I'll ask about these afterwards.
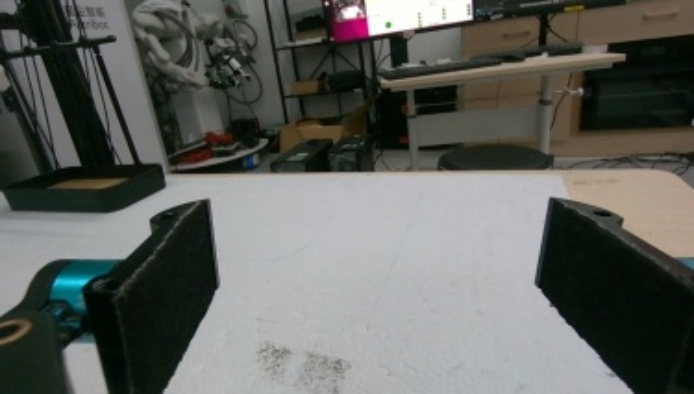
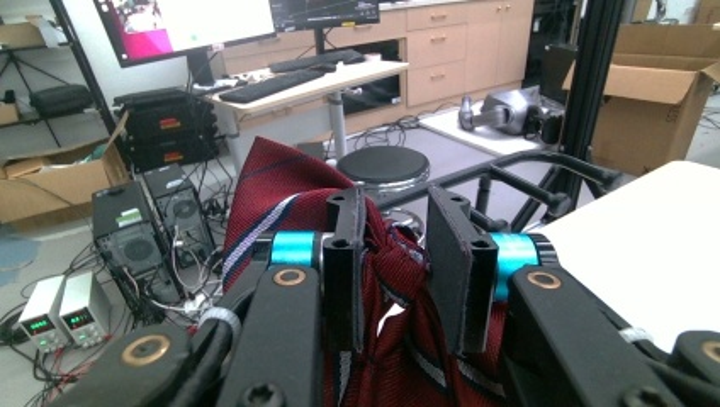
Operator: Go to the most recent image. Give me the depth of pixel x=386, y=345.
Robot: 0.10 m.
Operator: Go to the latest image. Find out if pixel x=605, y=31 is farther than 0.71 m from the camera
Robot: Yes.
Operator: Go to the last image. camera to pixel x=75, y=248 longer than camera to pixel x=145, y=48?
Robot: Yes.
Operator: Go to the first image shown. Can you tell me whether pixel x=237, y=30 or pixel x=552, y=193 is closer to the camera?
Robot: Pixel x=552, y=193.
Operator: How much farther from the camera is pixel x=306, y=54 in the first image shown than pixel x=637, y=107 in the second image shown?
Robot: 1.75 m.
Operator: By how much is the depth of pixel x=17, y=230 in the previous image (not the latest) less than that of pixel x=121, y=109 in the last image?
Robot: 1.81 m.
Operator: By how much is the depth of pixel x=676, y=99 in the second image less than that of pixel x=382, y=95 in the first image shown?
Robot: 1.31 m.
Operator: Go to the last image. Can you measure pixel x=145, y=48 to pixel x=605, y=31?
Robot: 1.54 m.
